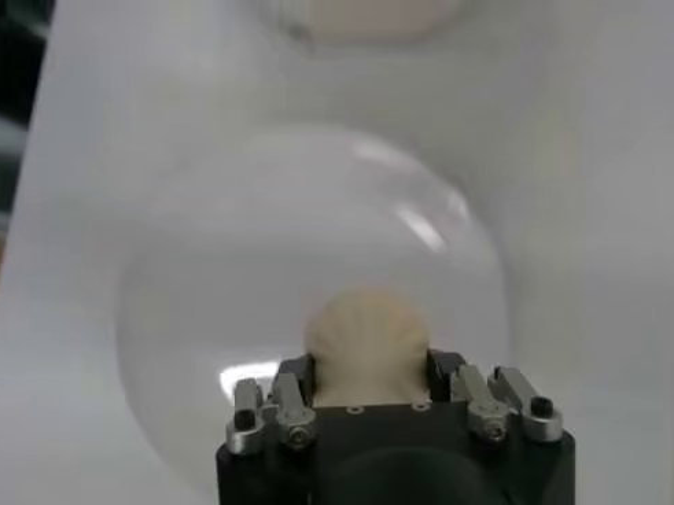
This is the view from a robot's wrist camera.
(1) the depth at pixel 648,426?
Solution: Relative to the camera, pixel 648,426 sits at a depth of 0.387 meters.
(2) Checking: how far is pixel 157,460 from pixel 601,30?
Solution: A straight line from pixel 157,460 to pixel 601,30 would be 0.558 meters long.
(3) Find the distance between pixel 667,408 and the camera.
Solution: Pixel 667,408 lies at roughly 0.389 meters from the camera.
